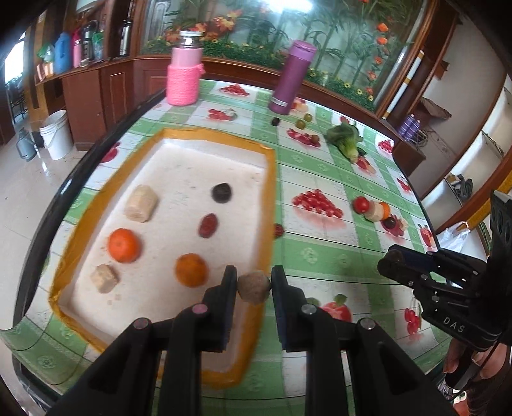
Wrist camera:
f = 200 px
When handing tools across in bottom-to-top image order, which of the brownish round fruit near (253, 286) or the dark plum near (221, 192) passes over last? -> the dark plum
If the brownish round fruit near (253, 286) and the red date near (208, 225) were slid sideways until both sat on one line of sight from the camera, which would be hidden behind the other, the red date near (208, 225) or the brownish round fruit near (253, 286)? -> the red date
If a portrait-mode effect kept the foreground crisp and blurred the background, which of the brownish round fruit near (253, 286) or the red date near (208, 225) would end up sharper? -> the brownish round fruit
